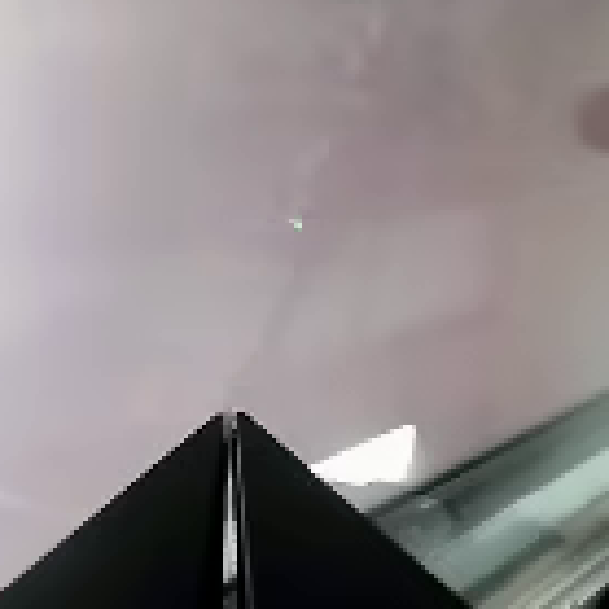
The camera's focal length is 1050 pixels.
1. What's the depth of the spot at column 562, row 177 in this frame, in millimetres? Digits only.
603
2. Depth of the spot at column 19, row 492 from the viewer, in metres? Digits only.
0.357
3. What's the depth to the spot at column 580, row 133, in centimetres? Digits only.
60.3
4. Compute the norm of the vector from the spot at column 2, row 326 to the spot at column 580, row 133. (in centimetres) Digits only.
38.5
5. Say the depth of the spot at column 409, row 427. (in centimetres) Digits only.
56.2
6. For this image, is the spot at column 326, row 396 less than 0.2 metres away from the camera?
no
